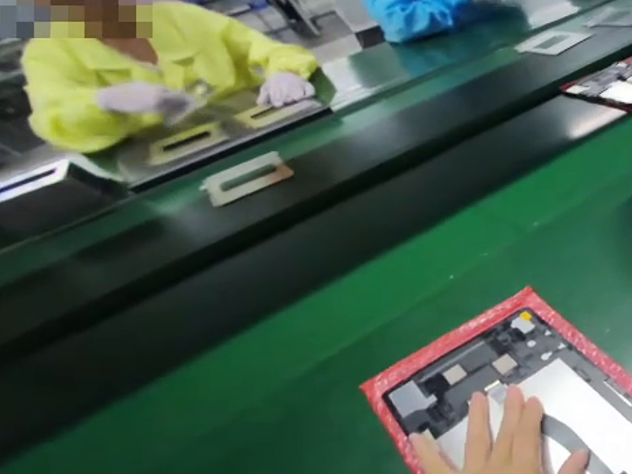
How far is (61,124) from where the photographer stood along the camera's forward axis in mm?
1220

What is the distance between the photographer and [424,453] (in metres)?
0.326

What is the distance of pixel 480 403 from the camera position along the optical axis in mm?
331

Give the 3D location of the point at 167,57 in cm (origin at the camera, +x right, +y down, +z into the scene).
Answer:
(-29.8, -55.2, 130.8)

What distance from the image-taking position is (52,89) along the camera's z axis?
4.286ft

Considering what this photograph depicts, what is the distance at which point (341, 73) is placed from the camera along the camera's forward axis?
5.002m

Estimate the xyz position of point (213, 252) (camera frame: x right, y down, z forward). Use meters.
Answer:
(-0.121, 0.029, 0.736)

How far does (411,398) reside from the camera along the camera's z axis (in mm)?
380

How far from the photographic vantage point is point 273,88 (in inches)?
42.16

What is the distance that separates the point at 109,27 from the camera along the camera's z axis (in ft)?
3.541

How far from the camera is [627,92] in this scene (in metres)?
0.558
